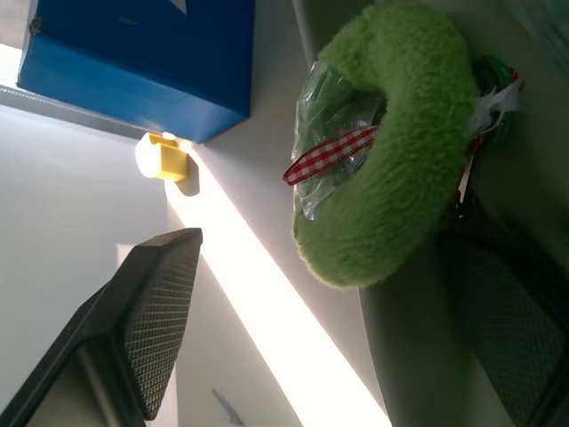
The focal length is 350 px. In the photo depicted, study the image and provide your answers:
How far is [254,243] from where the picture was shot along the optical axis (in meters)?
0.415

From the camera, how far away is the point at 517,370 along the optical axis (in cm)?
6.6

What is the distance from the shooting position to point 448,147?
66 mm

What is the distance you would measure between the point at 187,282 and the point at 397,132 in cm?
6.2

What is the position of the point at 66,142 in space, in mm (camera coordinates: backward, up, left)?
(-792, 164, 501)

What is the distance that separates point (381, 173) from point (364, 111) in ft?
0.105

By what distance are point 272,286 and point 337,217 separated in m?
0.316

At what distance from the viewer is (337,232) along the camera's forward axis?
7.7 cm

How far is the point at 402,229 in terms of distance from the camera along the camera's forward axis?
0.069 metres

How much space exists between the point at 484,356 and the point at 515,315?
0.016 metres

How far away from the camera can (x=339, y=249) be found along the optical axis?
7.6cm

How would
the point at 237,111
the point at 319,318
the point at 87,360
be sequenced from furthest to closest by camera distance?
the point at 237,111 > the point at 319,318 > the point at 87,360

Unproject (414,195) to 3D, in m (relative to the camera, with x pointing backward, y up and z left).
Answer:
(-0.066, 0.004, -0.024)

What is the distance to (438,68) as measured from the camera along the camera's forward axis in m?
0.067

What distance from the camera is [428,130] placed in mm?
65

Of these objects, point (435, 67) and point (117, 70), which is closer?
point (435, 67)

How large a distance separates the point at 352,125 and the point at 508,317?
60 mm

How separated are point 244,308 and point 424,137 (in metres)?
0.382

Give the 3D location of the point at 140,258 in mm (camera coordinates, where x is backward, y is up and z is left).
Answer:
(-71, -9, 30)

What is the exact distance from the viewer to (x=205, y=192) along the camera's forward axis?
0.516m

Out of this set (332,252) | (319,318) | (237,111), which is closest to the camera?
(332,252)

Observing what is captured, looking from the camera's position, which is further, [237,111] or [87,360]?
[237,111]
